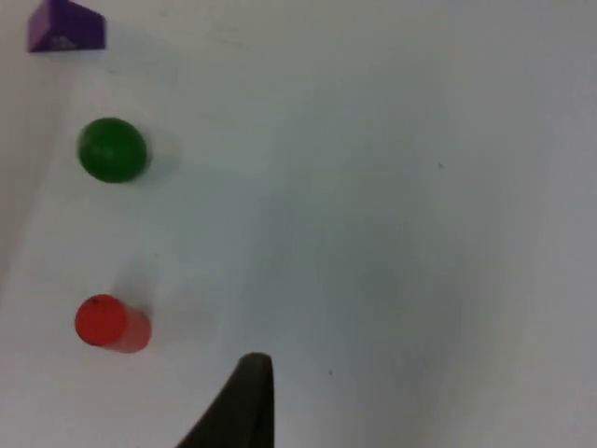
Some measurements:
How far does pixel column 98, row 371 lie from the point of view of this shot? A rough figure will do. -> 37 centimetres
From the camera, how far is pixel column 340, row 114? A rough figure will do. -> 43 centimetres
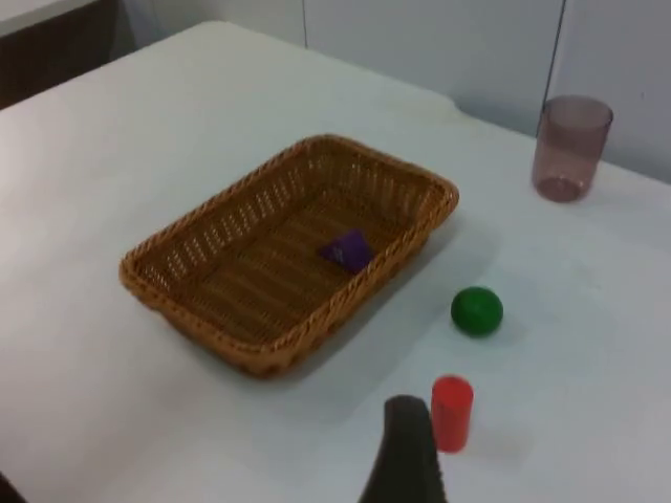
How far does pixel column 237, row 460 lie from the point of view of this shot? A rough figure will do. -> 48 centimetres
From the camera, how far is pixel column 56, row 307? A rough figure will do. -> 61 centimetres
